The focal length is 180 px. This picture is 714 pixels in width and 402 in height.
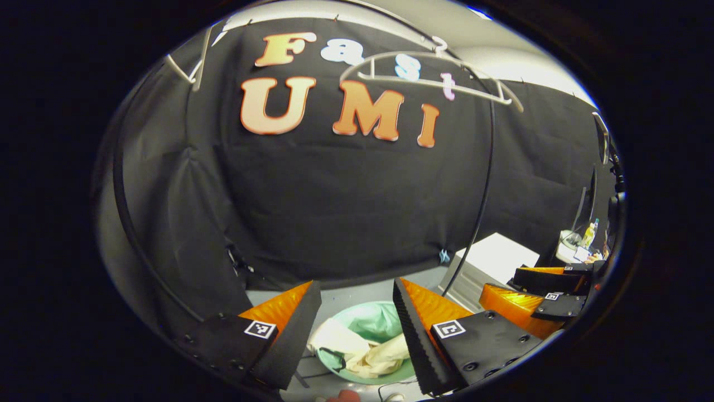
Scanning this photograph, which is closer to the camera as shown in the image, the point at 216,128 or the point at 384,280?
the point at 216,128

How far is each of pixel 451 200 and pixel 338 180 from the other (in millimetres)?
714

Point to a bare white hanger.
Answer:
(429, 78)

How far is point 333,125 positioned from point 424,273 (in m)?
1.273

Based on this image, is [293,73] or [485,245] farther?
[485,245]

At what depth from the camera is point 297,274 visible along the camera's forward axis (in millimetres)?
922

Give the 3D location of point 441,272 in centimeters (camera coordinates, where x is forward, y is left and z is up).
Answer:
(121.3, -67.5, -63.9)

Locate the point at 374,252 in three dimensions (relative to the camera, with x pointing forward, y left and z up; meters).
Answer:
(1.003, -0.102, -0.330)

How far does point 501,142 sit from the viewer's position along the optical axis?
74.8 centimetres

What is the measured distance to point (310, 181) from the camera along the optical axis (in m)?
0.765

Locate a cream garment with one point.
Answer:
(365,352)

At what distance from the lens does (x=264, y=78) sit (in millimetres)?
525

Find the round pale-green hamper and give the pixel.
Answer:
(375, 319)

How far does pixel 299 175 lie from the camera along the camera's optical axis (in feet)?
2.436

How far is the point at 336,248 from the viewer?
3.035 feet

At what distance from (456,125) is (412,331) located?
1107mm

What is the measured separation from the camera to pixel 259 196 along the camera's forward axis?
0.736 m

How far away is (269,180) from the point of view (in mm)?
719

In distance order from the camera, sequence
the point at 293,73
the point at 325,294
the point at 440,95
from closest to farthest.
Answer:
the point at 293,73 < the point at 440,95 < the point at 325,294

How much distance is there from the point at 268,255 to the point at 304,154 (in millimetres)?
626
